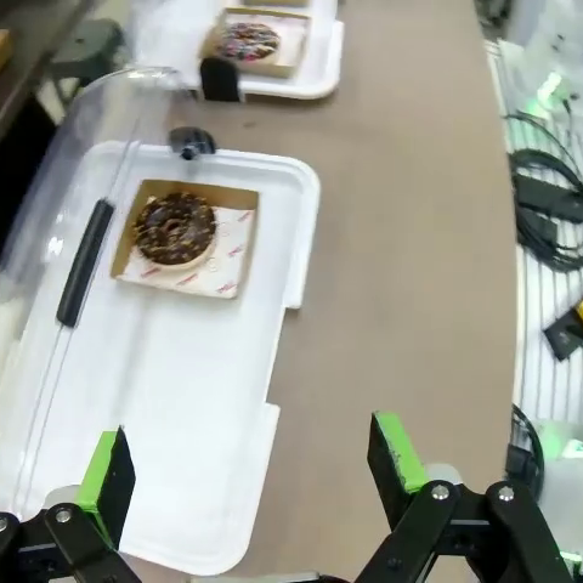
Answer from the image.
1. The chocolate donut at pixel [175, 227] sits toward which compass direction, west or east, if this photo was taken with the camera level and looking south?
east
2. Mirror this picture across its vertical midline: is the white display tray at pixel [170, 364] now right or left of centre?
right
